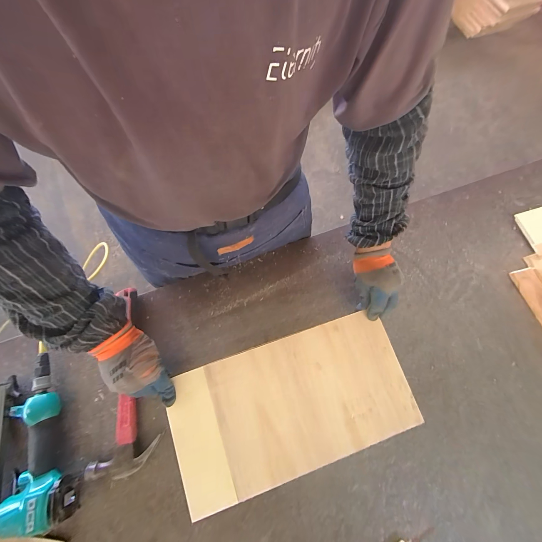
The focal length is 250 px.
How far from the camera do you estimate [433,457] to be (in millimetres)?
458

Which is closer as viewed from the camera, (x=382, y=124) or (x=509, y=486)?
(x=382, y=124)

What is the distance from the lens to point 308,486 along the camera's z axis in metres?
0.443

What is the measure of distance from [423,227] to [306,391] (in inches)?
18.97

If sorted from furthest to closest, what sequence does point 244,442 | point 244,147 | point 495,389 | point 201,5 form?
point 495,389, point 244,442, point 244,147, point 201,5

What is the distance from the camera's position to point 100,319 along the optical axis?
35.9 cm

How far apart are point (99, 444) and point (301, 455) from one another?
0.364 m

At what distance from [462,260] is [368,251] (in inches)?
11.01

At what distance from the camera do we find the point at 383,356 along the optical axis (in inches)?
19.30

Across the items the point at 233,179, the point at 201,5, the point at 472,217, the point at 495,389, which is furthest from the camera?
the point at 472,217

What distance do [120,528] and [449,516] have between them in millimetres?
572

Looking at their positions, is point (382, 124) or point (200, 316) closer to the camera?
point (382, 124)

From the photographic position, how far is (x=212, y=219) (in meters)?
0.307

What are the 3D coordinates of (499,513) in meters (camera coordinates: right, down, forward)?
(0.411, 0.436, 0.442)

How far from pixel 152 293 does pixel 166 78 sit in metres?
0.450

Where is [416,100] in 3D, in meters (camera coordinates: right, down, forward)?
(0.182, -0.213, 0.307)

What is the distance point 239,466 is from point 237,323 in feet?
0.814

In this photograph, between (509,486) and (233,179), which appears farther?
(509,486)

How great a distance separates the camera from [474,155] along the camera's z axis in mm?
1599

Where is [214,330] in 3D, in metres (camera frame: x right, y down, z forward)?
(-0.118, 0.124, 0.516)

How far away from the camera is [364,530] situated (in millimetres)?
431

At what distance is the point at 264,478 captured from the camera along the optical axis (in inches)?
16.87

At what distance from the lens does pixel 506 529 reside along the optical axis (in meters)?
0.437
